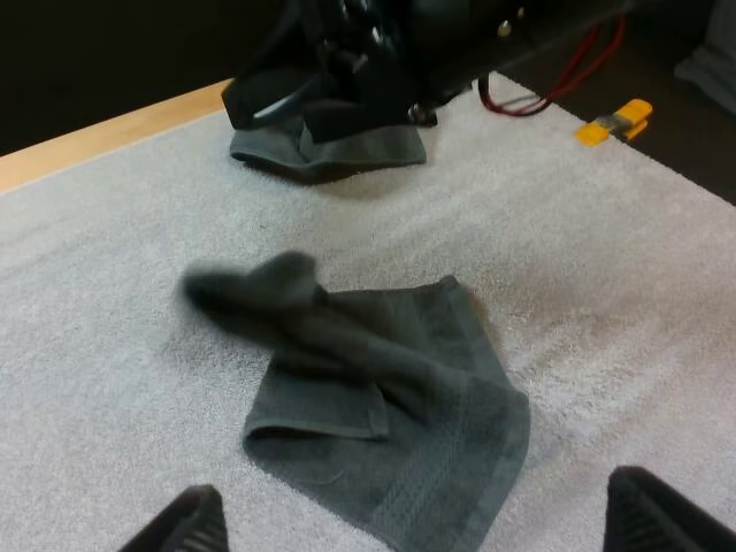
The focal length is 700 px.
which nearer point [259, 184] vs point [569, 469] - Point [569, 469].
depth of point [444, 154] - 66.8 centimetres.
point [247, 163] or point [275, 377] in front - Point [275, 377].
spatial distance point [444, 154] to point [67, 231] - 33.8 centimetres.
